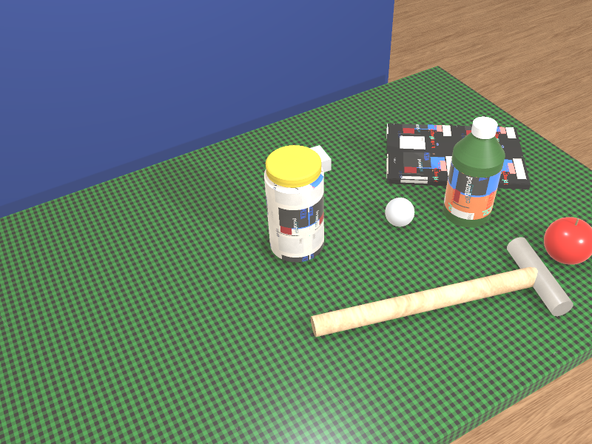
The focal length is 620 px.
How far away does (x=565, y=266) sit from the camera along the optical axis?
80.3cm

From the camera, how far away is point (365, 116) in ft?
3.474

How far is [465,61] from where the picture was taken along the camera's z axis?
8.668ft

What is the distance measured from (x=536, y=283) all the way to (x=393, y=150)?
31.6 cm

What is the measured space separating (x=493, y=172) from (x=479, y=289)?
0.154 metres

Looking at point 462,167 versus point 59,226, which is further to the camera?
point 59,226

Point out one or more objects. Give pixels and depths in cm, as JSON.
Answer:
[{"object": "jar", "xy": [295, 203], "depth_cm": 74.3}, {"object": "book", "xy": [434, 151], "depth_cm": 96.8}, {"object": "bottle", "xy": [474, 175], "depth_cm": 79.7}, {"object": "hammer", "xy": [454, 294], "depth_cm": 74.6}]

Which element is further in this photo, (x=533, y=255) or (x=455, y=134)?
(x=455, y=134)

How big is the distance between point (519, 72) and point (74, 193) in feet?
6.999

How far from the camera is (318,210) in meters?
0.771

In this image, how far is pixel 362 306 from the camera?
0.735 meters

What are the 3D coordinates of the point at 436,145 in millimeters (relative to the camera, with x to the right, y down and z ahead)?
(220, -120, 979)

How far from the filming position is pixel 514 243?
2.632 ft

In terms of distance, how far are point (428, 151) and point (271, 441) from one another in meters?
0.521

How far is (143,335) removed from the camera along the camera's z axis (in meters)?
0.746

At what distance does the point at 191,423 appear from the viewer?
0.661m

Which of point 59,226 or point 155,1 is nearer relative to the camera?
point 59,226

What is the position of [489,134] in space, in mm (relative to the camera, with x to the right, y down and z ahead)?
(240, -109, 773)
